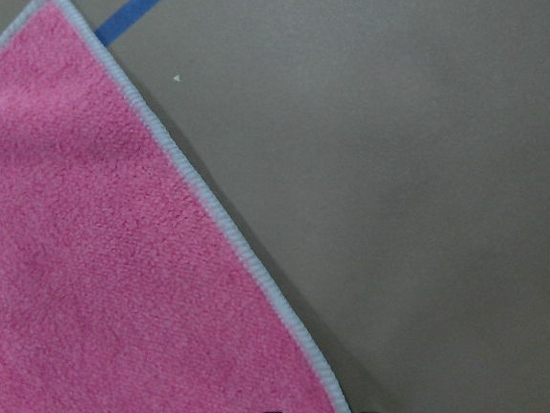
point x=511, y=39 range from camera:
15.5 cm.
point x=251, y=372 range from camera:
17.5 cm.
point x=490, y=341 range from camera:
15.5 cm.
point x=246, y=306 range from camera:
17.6 cm.
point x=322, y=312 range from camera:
17.0 cm.
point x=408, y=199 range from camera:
16.3 cm.
